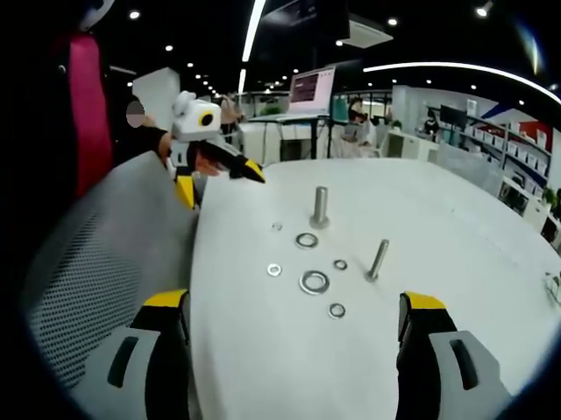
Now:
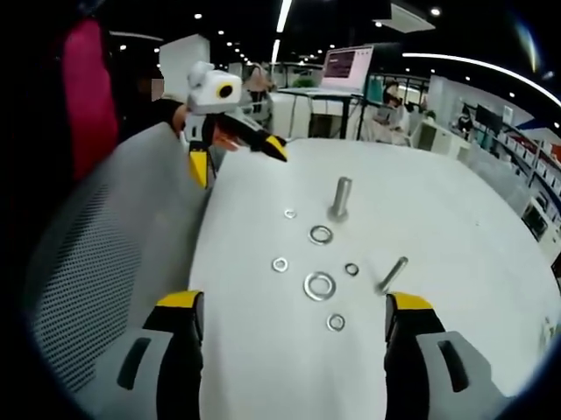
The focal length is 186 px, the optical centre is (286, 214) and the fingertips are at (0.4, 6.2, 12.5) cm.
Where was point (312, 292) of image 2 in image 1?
[308, 288]
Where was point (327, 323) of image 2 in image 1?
[328, 312]
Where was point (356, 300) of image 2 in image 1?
[350, 289]
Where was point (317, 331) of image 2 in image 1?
[319, 319]
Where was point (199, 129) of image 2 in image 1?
[184, 155]
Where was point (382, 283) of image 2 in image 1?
[371, 271]
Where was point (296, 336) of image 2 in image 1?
[301, 328]
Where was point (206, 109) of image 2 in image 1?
[189, 137]
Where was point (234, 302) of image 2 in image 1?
[235, 307]
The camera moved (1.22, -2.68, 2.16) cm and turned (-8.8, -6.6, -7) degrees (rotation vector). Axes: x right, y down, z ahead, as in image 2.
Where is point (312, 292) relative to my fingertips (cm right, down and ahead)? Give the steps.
Same point in image 1: (308, 288)
Lens distortion: small
With the camera's turn undone = (308, 288) rotated by (8.8, 6.6, 7) degrees = (321, 261)
Disparity in y = 261 - 292 = -31 px
Pixels from centre = 261 - 214 = 47 px
Depth = (focal length · move down - pixels from centre · move ahead) / disparity = (186 · (-2.68) - 47 · 2.16) / (-31) = (-498.48 - 101.52) / (-31) = -600 / (-31) = 19.4 cm
Right of the camera ≈ 2.9 cm
Down from the camera ≈ 8.7 cm
Offset = (right, down, depth) - fingertips = (2.9, 8.7, 19.4) - (0.4, 6.2, 12.5) = (2.5, 2.5, 6.9) cm
Between the fingers? no
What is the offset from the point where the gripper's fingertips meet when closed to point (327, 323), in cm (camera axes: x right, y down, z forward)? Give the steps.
Same point in image 1: (328, 312)
Lens distortion: too large to triangulate
Depth by eye ≈ 16.1 cm
Right of the camera ≈ 4.1 cm
Down from the camera ≈ 11.0 cm
Offset = (right, down, depth) - fingertips = (4.1, 11.0, 16.1) - (0.4, 6.2, 12.5) = (3.7, 4.8, 3.6) cm
Between the fingers? no
